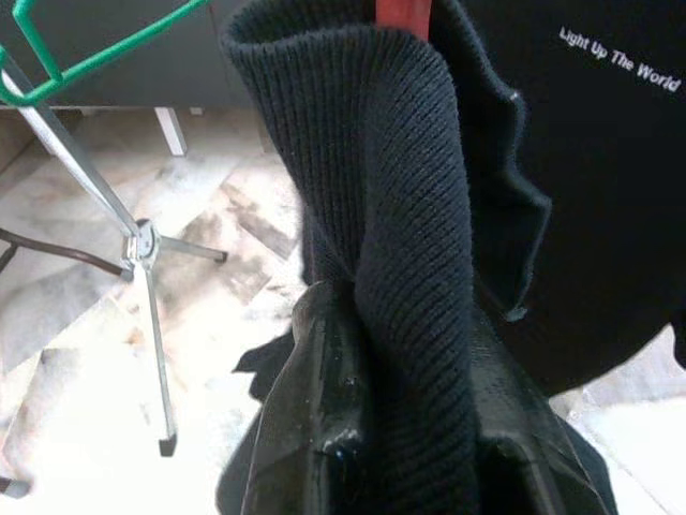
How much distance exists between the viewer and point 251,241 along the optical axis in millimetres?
1105

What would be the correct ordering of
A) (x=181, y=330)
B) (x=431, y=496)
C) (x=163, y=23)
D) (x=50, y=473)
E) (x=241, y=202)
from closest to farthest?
(x=431, y=496), (x=163, y=23), (x=50, y=473), (x=181, y=330), (x=241, y=202)

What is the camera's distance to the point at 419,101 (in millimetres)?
62

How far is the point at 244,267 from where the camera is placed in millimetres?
1048

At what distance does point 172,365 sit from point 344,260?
900 mm

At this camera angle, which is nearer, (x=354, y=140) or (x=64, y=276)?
(x=354, y=140)

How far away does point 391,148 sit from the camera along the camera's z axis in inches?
2.46

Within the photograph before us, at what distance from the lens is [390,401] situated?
6.0 cm

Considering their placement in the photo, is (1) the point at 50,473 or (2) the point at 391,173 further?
(1) the point at 50,473

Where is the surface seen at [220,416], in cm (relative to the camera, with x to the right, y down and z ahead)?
(-24.0, 29.9, 81.5)

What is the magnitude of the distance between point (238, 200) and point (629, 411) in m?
1.031

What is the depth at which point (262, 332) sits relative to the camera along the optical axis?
3.052 feet

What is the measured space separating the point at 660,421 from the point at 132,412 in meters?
0.990

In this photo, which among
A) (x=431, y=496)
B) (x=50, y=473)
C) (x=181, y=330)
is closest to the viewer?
(x=431, y=496)

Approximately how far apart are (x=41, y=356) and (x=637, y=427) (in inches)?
46.46

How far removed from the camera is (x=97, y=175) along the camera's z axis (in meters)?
0.620

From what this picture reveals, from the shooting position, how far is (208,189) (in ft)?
4.083

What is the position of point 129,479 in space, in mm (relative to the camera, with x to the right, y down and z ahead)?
(-380, 383, 748)

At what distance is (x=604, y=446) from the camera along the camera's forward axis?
76.9cm

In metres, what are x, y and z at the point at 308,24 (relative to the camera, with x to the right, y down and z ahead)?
(-0.006, -0.039, 0.071)

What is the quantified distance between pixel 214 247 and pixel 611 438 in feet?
3.092

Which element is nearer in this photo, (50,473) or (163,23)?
(163,23)

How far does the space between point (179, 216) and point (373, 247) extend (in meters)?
1.203
